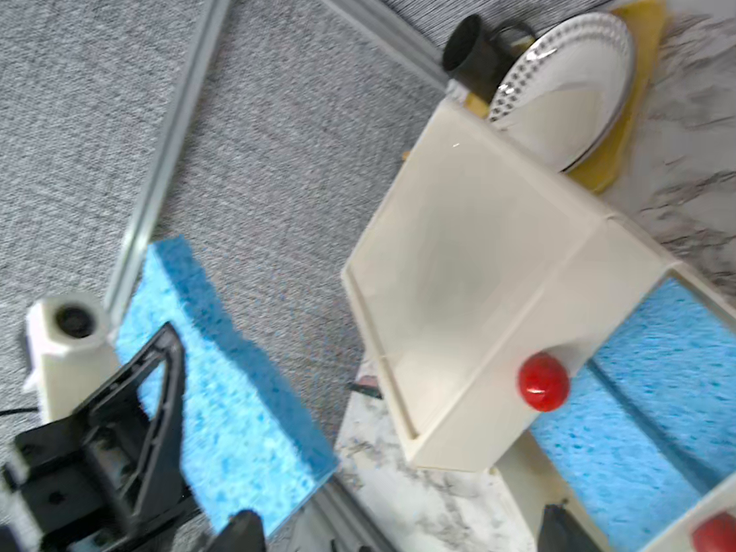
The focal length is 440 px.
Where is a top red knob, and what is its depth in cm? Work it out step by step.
Location: (543, 375)
Endpoints: (525, 401), (562, 364)
Apparent size = √((562 - 525)² + (401 - 364)²) = 52 px
Real size ≈ 2.9 cm
Distance = focal length · real size / apparent size = 440 · 2.9 / 52 = 24.5 cm
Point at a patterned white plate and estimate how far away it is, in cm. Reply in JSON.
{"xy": [560, 97], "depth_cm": 56.2}
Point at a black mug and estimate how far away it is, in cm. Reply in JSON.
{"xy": [481, 53], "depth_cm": 59.2}
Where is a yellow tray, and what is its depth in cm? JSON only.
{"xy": [644, 14], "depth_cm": 50.4}
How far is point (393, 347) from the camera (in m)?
0.340
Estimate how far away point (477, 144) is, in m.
0.326
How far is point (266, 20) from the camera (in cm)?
69.7
